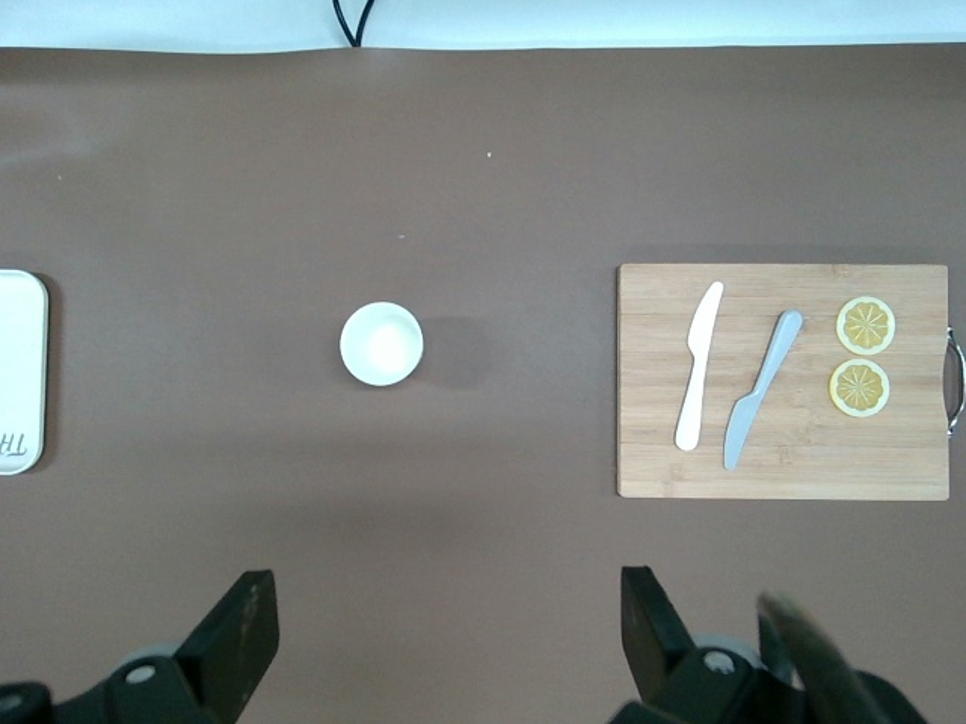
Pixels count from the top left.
Lining up with the white cup — what's the left/right and up/down move for the gripper (cm)? Return JSON. Positive means right and down.
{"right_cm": -8.7, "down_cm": -3.3}
How far forward must the end effector still travel before its fingertips draw even with the white cup (cm)? Return JSON.
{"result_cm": 41.0}
